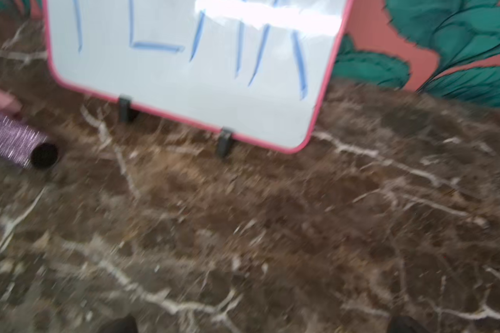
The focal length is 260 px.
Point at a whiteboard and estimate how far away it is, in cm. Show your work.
Pixel: (204, 32)
Opposite edges: (48, 49), (336, 49)
Size in the image = 336 - 48 = 288 px
True size ≈ 34.0 cm
Depth = focal length · true size / size in the image = 260 · 34.0 / 288 = 30.7 cm
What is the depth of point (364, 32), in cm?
39.7
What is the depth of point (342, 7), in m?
0.255
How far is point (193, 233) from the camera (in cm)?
28.2
